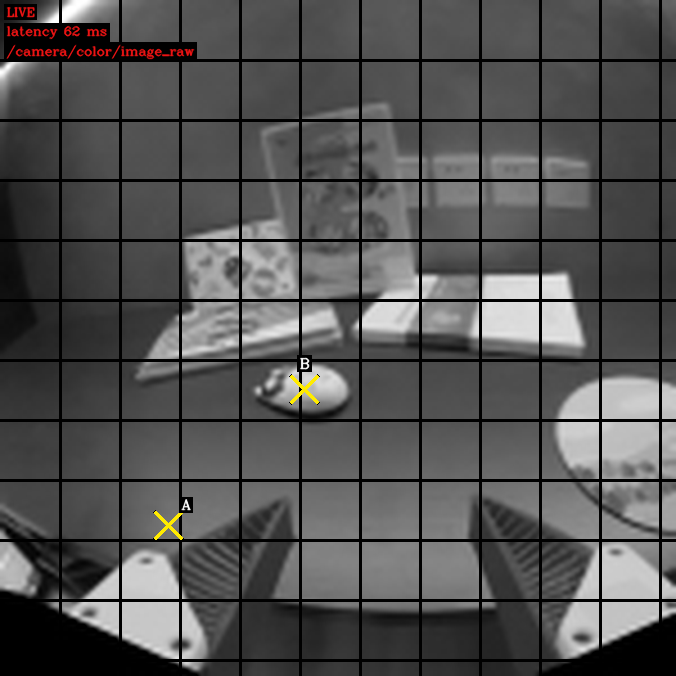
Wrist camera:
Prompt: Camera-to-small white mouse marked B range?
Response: 389 mm.

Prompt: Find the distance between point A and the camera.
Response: 275 mm.

